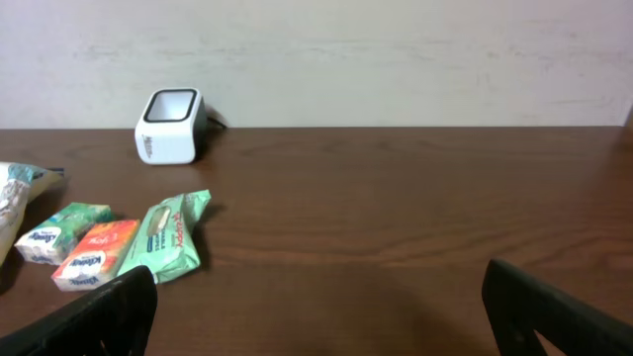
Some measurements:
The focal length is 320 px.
fingertip plane to the mint packet seen at column 161, row 248: 6.5 inches
fingertip plane to the orange packet seen at column 89, row 268: 5.9 inches
the orange packet seen at column 89, row 268 offset left or right: Left by 7.9 inches
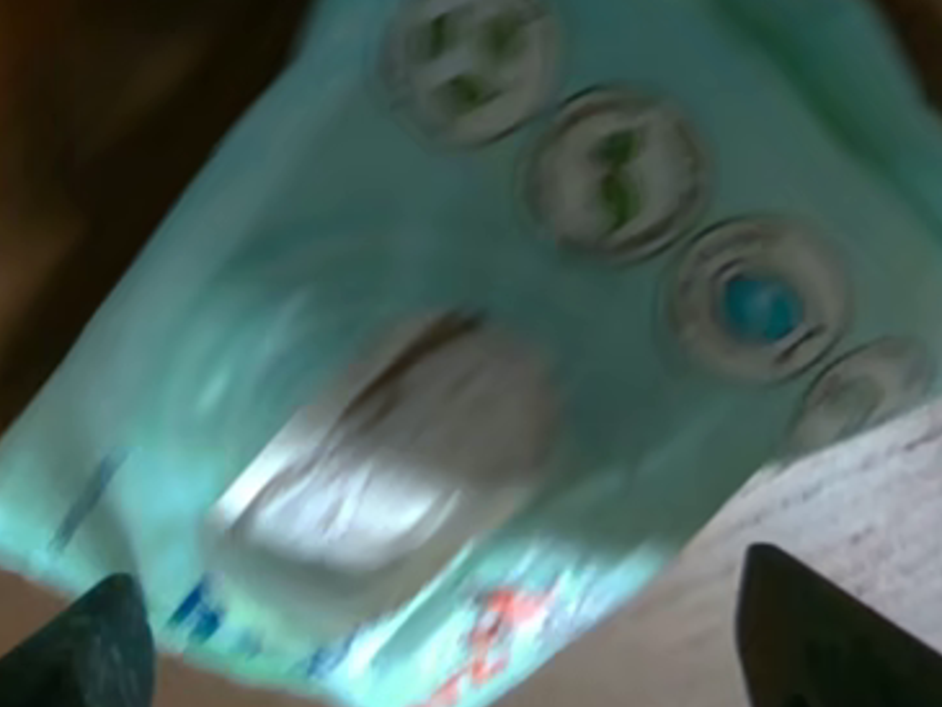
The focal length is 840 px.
the mint packet seen at column 594, row 243 offset left or right: Right by 0.6 inches
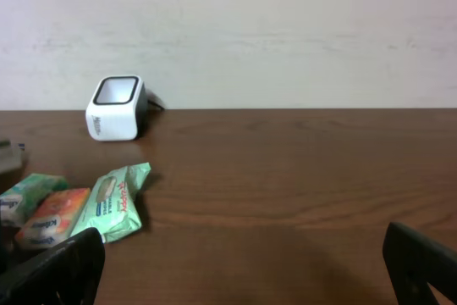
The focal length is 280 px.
the orange packet seen at column 46, row 230 offset left or right: Left by 7.9 inches
